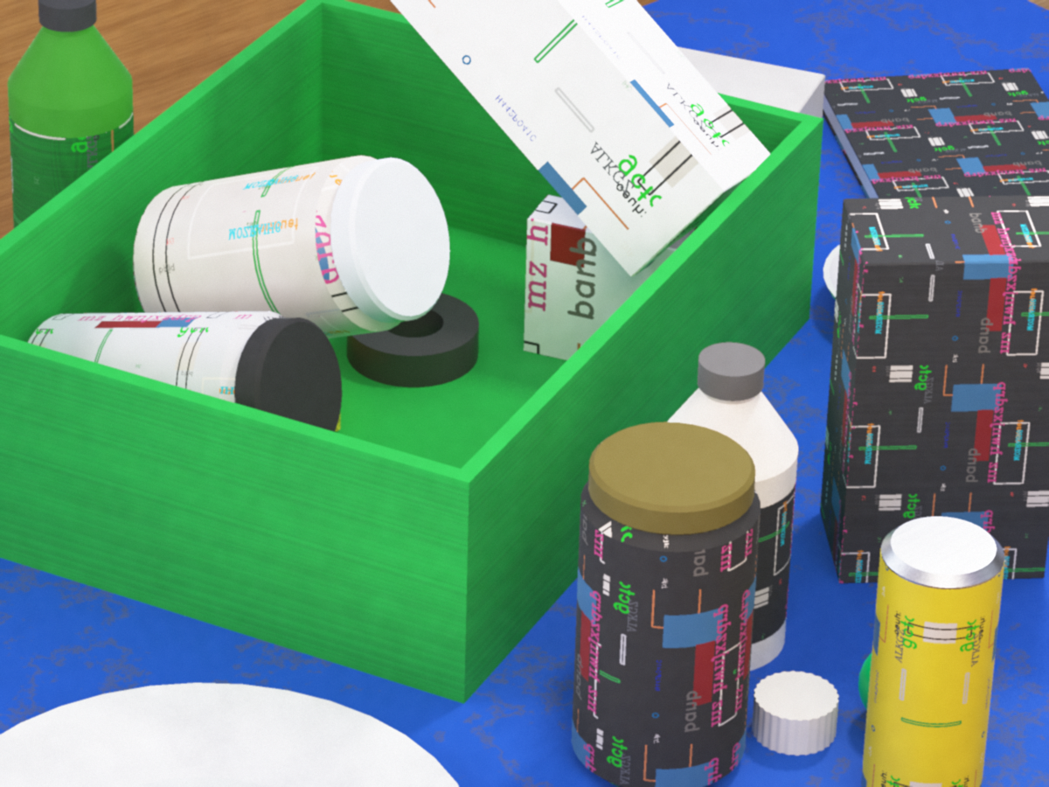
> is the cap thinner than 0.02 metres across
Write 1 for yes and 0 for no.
0
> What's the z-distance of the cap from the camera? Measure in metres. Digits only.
1.86
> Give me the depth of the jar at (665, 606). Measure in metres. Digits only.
1.78
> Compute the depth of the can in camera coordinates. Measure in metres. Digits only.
1.77
